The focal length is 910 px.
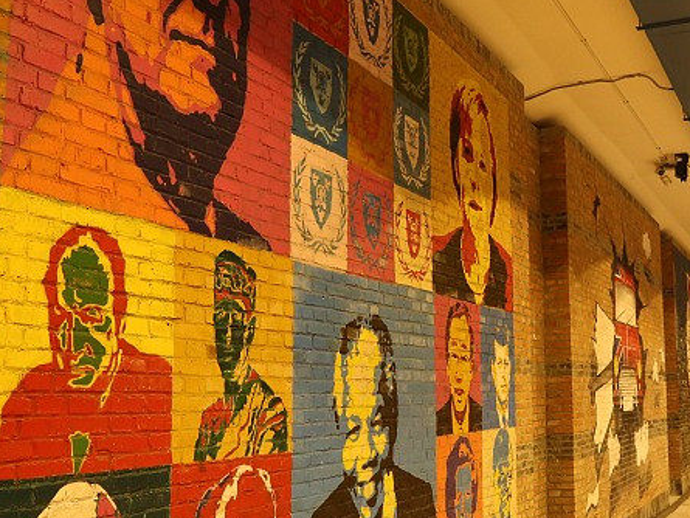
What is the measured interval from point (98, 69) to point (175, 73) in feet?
1.35

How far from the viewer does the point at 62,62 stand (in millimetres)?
2988

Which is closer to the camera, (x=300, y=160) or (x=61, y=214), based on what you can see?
(x=61, y=214)

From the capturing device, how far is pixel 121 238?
10.4ft

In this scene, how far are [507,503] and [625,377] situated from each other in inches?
171

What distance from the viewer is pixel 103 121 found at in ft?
10.2

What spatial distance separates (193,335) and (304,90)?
1423 millimetres

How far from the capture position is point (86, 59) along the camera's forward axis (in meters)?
3.08

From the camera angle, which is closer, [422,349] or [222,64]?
[222,64]

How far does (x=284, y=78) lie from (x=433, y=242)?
5.77ft

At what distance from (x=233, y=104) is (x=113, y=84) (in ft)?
2.30

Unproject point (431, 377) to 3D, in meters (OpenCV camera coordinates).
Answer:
(0.53, 0.71, 5.44)

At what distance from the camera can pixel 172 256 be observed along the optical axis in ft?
11.2

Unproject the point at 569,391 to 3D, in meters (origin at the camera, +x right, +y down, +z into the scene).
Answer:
(2.03, 1.19, 8.11)

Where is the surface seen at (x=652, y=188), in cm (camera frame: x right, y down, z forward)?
(393, -90, 1141)

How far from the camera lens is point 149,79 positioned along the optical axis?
334 cm

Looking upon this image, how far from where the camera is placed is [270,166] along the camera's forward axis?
13.2 feet

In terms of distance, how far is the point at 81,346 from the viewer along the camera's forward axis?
2975mm

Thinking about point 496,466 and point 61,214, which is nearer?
point 61,214

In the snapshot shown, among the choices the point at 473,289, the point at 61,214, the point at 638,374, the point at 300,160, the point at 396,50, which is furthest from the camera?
the point at 638,374

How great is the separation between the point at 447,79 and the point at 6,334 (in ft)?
12.6

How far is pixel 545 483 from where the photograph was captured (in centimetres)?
782

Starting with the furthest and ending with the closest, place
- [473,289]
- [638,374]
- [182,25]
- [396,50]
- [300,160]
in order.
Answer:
[638,374]
[473,289]
[396,50]
[300,160]
[182,25]
